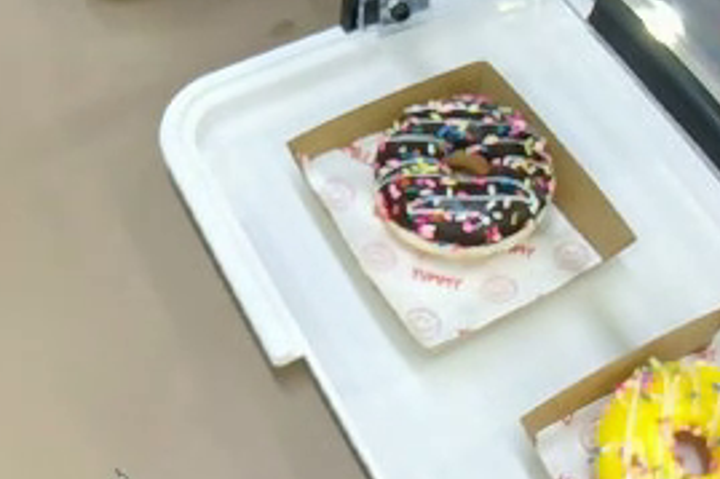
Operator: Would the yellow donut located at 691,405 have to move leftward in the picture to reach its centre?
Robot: yes
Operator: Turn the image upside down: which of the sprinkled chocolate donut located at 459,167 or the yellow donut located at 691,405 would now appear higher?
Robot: the yellow donut
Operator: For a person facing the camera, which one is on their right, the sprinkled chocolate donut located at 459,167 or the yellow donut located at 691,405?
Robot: the sprinkled chocolate donut
